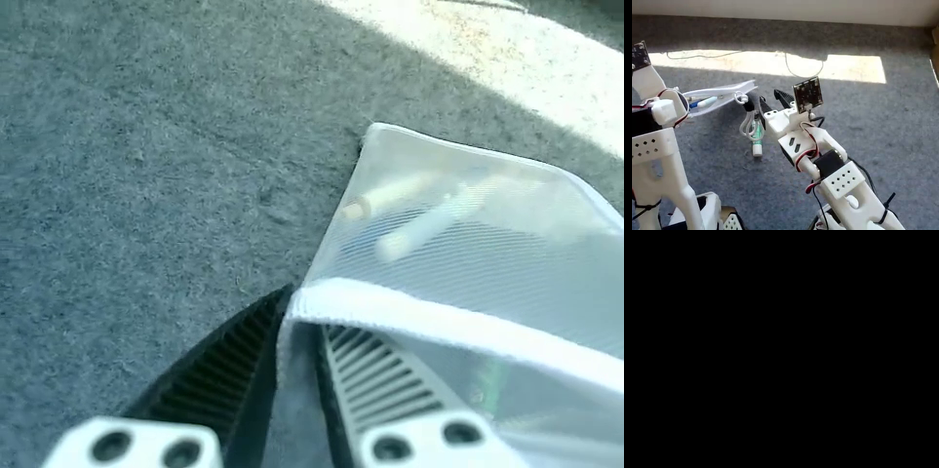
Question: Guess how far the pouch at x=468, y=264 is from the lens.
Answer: ~26 cm

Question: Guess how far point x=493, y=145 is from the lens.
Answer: ~29 cm

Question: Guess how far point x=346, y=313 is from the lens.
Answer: ~12 cm

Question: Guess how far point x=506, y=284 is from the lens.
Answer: ~26 cm

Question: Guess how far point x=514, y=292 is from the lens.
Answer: ~26 cm

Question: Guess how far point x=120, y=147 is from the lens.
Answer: ~28 cm

